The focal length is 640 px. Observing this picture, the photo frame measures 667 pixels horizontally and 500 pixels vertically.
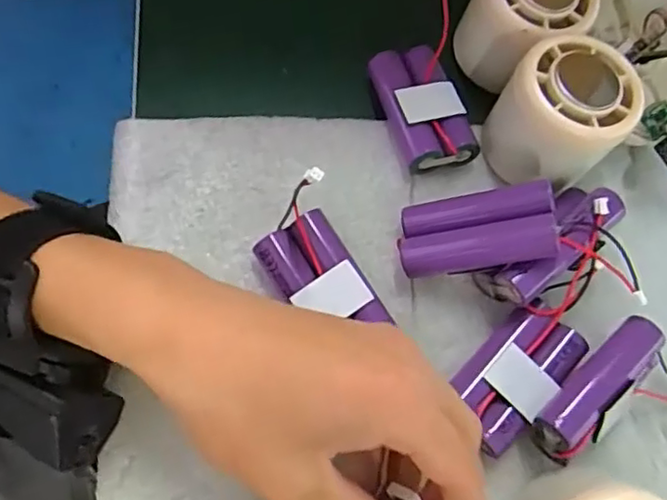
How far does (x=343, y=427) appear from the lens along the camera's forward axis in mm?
197

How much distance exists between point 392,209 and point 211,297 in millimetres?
116

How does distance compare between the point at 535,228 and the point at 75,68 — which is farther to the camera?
the point at 75,68

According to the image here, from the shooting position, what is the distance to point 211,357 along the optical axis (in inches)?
7.88

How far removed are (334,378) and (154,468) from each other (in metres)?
0.109

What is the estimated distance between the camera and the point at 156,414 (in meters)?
0.267

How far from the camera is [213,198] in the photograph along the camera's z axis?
297 millimetres

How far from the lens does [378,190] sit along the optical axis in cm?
30.6

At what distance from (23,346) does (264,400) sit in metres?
0.098

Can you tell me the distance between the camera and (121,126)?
12.15 inches

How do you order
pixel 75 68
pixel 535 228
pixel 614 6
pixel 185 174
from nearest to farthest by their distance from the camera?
pixel 535 228
pixel 185 174
pixel 614 6
pixel 75 68

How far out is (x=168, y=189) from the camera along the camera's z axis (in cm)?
29.8

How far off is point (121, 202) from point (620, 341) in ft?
0.758

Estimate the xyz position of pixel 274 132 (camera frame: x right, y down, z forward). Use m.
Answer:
(-0.029, -0.057, 0.311)

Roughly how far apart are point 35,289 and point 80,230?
1.17 inches

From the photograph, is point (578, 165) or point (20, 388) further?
point (578, 165)

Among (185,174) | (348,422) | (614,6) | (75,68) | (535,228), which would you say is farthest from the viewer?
(75,68)

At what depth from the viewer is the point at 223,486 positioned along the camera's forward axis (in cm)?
26.0

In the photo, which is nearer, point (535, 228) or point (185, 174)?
point (535, 228)

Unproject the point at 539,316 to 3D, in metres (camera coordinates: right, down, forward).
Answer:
(0.091, 0.029, 0.281)

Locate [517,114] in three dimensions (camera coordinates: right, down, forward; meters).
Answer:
(0.083, -0.061, 0.285)

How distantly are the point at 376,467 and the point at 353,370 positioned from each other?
2.87 inches

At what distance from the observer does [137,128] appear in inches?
12.10
